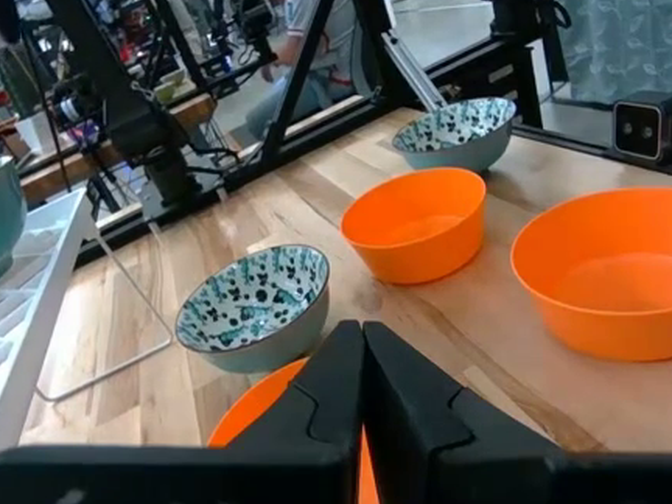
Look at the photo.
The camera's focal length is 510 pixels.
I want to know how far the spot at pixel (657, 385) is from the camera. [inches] 10.1 in.
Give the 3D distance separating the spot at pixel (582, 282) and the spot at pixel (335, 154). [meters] 0.448 m.
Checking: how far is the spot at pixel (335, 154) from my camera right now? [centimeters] 71.9 cm.
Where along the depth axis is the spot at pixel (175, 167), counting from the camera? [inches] 28.0 in.
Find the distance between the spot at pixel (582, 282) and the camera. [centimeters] 33.3 cm.
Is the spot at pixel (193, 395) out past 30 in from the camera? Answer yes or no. No.
